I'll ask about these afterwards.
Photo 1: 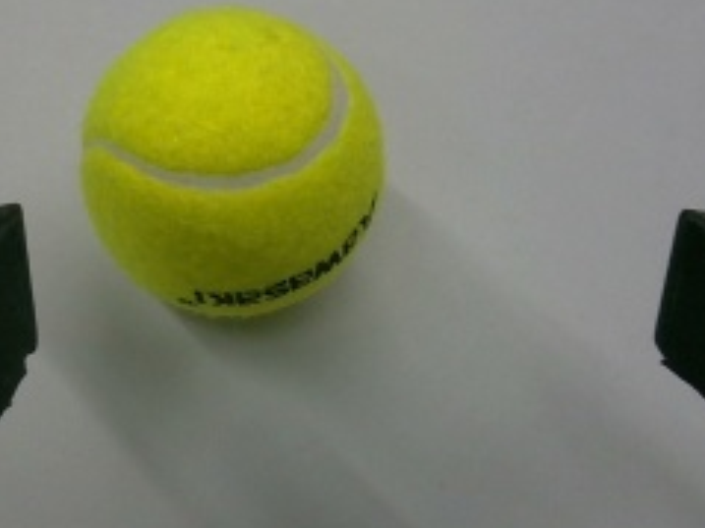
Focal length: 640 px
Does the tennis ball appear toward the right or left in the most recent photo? left
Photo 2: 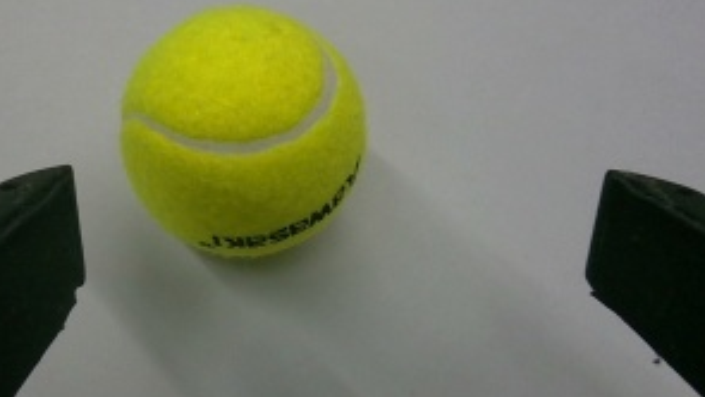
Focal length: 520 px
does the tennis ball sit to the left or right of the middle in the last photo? left
